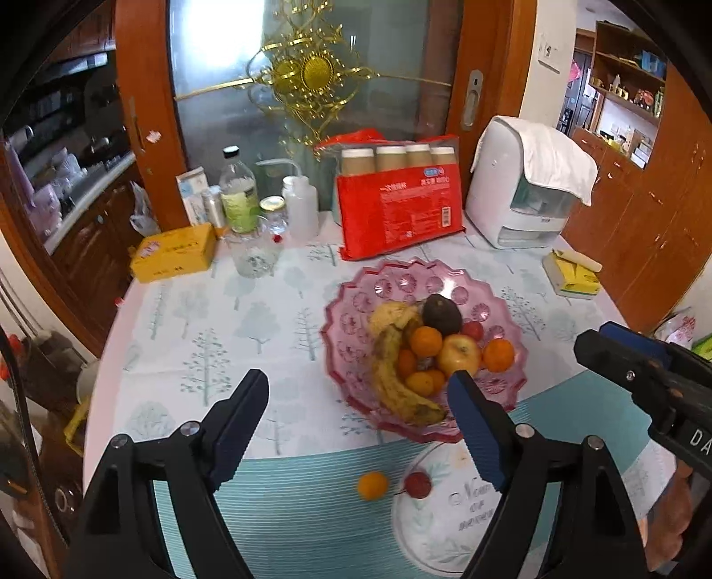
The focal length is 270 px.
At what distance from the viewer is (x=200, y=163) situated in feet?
1.59

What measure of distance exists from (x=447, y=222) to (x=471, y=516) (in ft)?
1.71

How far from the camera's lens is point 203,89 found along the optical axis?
0.36 m

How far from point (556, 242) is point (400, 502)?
0.76m

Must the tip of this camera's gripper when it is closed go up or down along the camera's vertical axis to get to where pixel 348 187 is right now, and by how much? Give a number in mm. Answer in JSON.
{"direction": "up", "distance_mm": 221}

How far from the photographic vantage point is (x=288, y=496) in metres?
0.25

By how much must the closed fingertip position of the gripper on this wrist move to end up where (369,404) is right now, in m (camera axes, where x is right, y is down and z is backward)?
(0.016, 0.073, -0.145)

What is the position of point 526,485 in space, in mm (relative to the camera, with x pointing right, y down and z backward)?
(45, 48, -49)

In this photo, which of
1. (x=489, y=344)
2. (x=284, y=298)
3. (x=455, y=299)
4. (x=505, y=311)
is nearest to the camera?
(x=489, y=344)

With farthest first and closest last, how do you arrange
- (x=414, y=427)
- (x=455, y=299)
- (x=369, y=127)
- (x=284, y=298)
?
(x=369, y=127) > (x=284, y=298) > (x=455, y=299) > (x=414, y=427)

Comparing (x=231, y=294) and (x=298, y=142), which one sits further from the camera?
(x=298, y=142)

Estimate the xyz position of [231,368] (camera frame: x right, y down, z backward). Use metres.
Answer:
(-0.176, 0.095, -0.356)

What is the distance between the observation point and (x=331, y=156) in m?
0.41

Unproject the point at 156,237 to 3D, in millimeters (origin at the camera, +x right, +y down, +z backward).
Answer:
(-437, -143, -479)

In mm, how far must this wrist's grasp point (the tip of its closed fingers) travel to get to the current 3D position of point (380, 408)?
173

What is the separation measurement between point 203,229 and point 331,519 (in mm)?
550

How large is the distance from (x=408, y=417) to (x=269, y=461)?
175 mm

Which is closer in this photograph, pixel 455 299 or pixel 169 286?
pixel 455 299

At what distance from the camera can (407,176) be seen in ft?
1.45

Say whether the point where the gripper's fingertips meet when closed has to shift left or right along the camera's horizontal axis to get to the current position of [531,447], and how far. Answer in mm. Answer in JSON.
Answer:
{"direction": "right", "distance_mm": 55}

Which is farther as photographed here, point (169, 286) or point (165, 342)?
point (169, 286)

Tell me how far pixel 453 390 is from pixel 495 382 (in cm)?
25.8

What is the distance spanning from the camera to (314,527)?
229mm

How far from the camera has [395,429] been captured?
0.829 feet

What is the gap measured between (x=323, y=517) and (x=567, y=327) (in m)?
0.53

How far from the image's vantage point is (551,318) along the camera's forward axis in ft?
1.44

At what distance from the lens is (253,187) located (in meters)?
0.47
